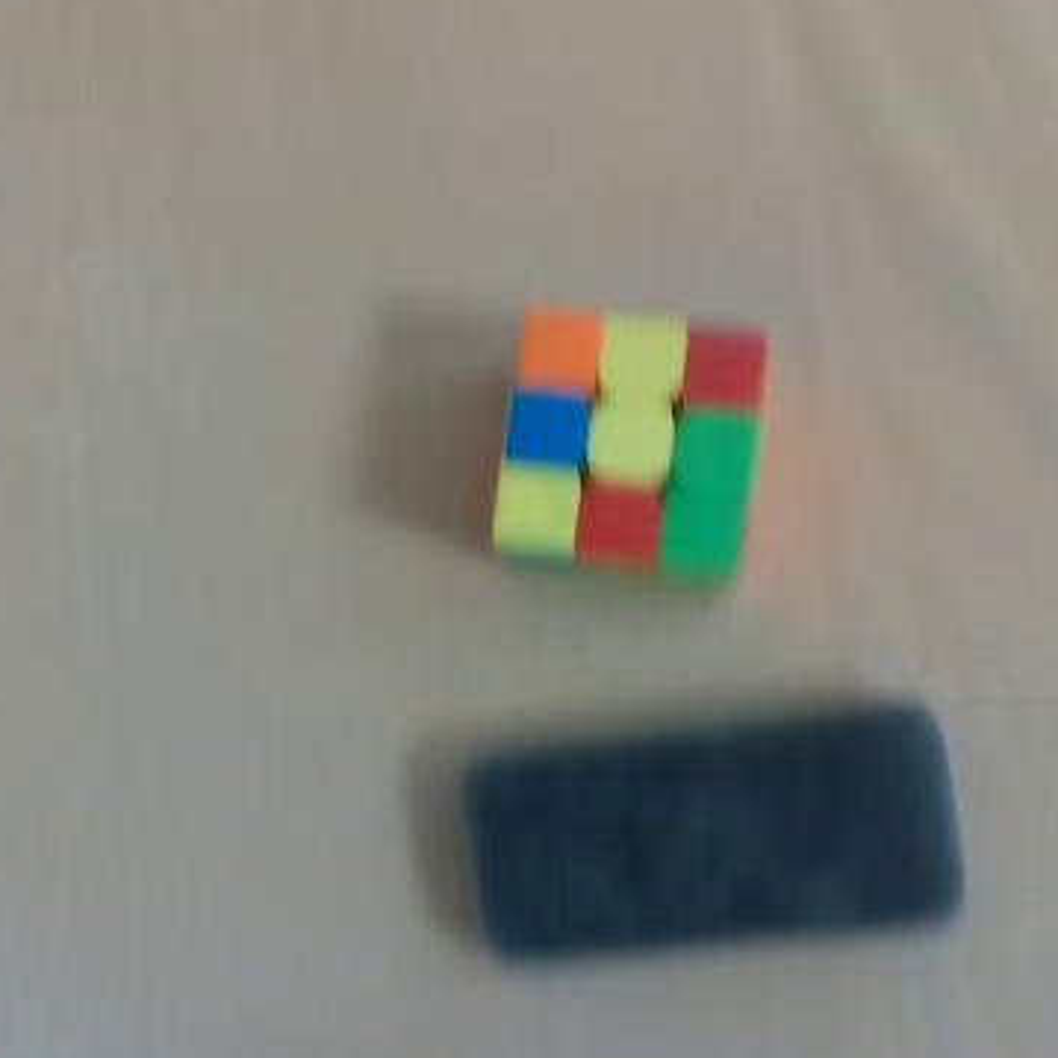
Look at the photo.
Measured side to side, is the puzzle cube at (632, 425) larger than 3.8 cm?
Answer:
Yes.
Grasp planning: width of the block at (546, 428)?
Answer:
Approx. 1.8 cm.
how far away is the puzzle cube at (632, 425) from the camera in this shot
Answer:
Approx. 39.4 cm.
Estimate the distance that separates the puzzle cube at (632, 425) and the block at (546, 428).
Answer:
Approx. 1.9 cm.
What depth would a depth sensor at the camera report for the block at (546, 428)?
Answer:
Approx. 39.5 cm.
